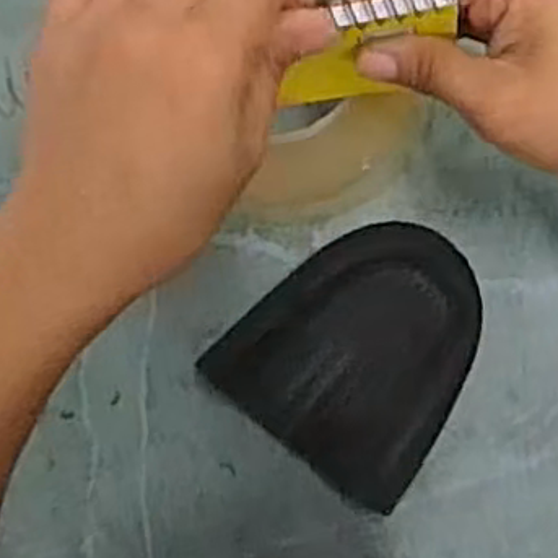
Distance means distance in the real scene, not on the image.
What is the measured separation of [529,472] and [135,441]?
17.6 centimetres

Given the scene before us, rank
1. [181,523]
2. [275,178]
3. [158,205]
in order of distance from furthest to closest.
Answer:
[181,523]
[275,178]
[158,205]

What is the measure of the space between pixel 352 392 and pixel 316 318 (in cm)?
3.5

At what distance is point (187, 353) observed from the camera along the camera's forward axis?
466mm

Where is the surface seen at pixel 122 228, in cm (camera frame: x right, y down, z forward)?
(-4.3, -1.4, 28.8)

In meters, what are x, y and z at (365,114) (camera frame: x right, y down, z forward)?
(0.035, -0.066, 0.410)

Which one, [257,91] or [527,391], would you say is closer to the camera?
[257,91]

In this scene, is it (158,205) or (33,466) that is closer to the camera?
(158,205)

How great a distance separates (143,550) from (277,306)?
127 mm

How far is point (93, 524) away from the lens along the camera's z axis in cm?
46.9

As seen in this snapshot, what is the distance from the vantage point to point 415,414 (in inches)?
16.93

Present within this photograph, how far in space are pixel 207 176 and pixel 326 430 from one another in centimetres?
18.1

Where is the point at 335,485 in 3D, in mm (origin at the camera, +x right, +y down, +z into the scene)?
(25, 90, 446)

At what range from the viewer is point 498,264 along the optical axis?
0.443 meters

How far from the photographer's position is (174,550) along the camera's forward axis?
46.3 cm

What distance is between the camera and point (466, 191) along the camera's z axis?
449 mm

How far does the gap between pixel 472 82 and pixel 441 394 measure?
0.144 meters

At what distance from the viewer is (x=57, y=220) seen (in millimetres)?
289

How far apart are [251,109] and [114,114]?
4.3cm

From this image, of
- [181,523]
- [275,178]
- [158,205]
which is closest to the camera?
[158,205]

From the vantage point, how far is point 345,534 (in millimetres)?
450

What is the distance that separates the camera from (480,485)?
0.441 m
